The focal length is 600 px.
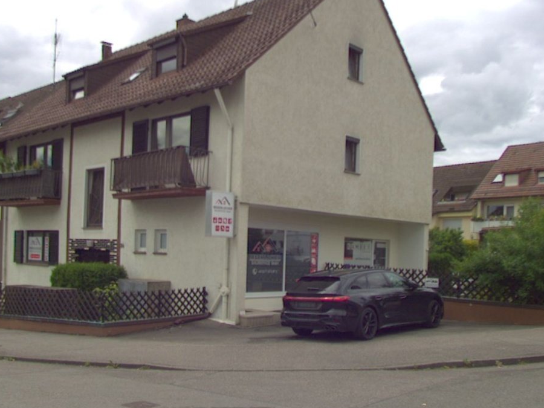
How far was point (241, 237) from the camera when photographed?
599 inches

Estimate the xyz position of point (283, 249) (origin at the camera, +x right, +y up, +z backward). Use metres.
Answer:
(0.34, -1.32, -18.05)

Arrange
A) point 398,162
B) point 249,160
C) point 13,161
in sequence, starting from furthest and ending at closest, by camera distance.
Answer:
point 13,161, point 398,162, point 249,160

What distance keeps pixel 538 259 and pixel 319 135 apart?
6501mm

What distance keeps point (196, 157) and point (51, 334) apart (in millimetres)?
6512

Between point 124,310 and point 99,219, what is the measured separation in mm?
6368

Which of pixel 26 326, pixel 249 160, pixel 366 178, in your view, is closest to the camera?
pixel 26 326

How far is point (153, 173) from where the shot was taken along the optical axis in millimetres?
16031

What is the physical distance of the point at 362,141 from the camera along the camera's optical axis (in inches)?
761

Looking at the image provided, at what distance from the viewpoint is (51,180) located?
816 inches

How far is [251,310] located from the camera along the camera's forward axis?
15.0m

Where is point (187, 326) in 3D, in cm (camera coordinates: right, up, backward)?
(-189, -266, -1321)

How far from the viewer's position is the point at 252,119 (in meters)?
15.6

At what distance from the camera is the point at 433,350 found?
34.0 feet

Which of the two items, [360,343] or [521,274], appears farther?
[521,274]

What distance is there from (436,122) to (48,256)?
15.0 meters

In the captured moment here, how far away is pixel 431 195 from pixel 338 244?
4782 millimetres

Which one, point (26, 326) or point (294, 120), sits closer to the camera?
point (26, 326)

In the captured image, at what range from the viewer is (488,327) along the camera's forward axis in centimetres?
1308

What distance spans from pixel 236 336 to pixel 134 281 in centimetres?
584

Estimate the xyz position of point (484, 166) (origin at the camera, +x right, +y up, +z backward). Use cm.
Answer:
(2048, 341, -6124)

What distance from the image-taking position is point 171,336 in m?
11.6

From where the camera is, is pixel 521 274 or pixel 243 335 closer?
pixel 243 335
